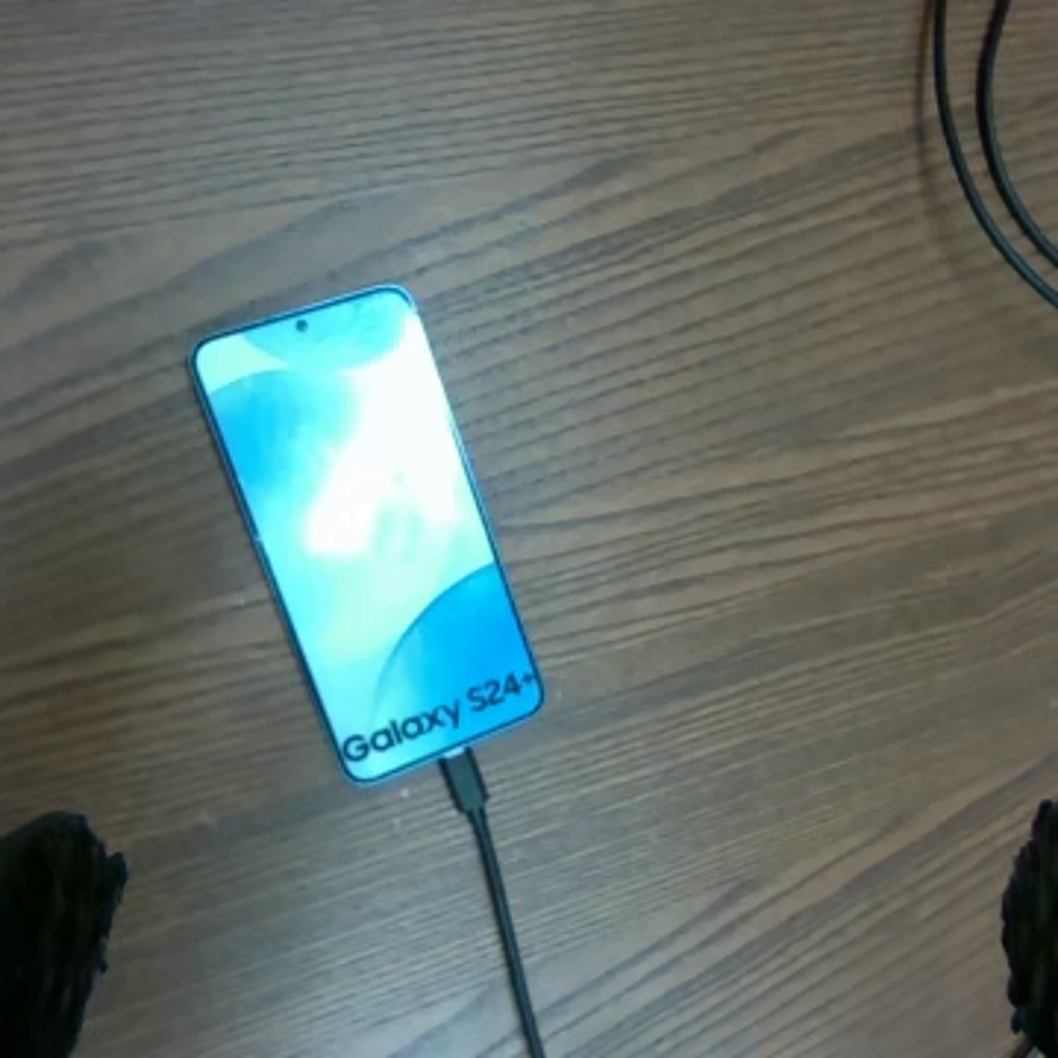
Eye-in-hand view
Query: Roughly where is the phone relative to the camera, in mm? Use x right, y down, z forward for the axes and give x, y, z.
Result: (-83, -49, 313)
